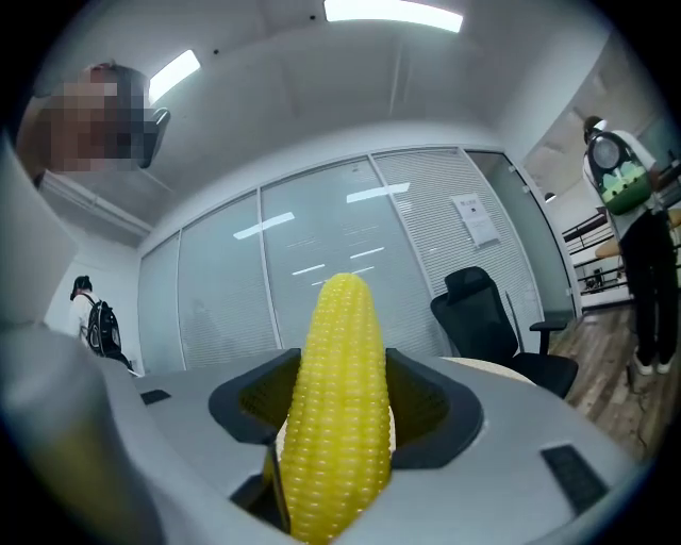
Give the depth of the spot at pixel (255, 209) relative to the camera. Use mm.
=> Somewhere near 1303 mm.
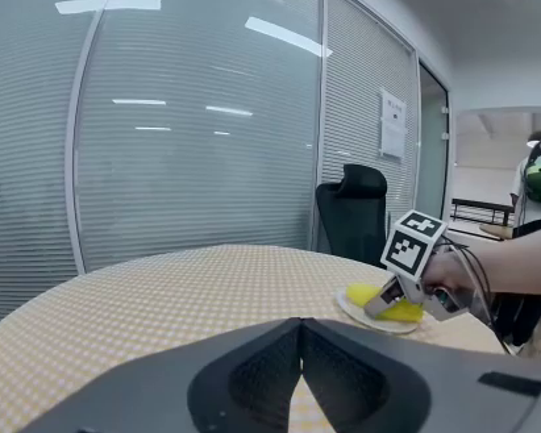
Give the depth of the cob at (360, 292) relative to the camera. Use mm.
=> Somewhere near 372 mm.
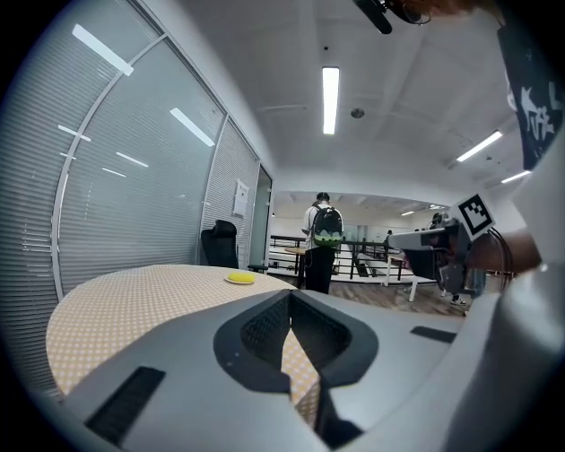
Give the depth of the black office chair at (219, 247) relative to the camera. Use mm.
=> Somewhere near 1269 mm.
